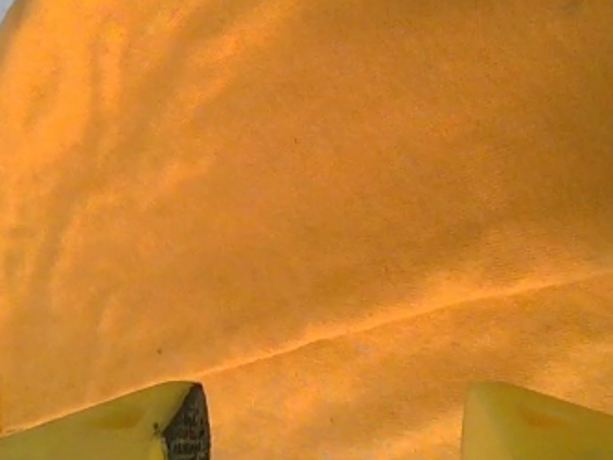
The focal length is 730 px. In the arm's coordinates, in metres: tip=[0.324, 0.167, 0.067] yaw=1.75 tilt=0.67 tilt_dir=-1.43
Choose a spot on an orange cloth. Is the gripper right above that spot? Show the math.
Orange cloth: pixel (442, 54)
Spot straight below the gripper: (516, 238)
Error right in the picture ≈ -0.018 m
Error up in the picture ≈ 0.032 m
Picture right, in the arm's axes = (cos(yaw), sin(yaw)) = (cos(1.75), sin(1.75)) = (-0.178, 0.984)
Picture up, in the arm's axes = (-sin(yaw), cos(yaw)) = (-0.984, -0.178)
Move = error right · picture right + error up · picture up = -0.018 · (-0.178, 0.984) + 0.032 · (-0.984, -0.178) = (-0.028, -0.023) m
New position = tip + move = (0.324, 0.167) + (-0.028, -0.023) = (0.296, 0.144) m
Distance to move = √((-0.028)² + (-0.023)²) = 0.036 m
Lined up (within 0.02 m)? 0.036 ≥ 0.02, so no
